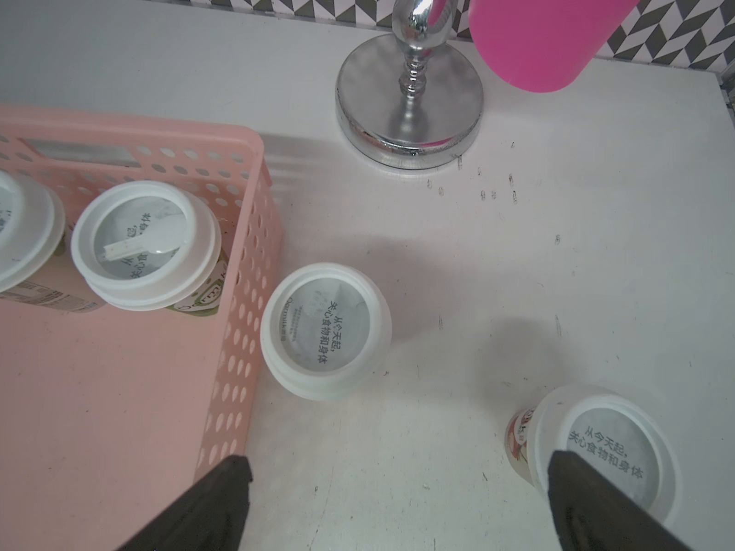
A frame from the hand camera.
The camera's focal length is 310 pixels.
Operator: Compute the depth of the cup at [325, 332] in camera coordinates. Give it in millimeters. Just the number.
Robot: 169
Operator: Depth to point [684, 347], please. Give it in millimeters. Just the number.
Robot: 251
Operator: What distance separates point [388, 513] from the camera? Give it in millimeters. Just the number.
Robot: 201
Operator: Tell which is farther away: point [244, 422] or point [554, 137].
Robot: point [554, 137]
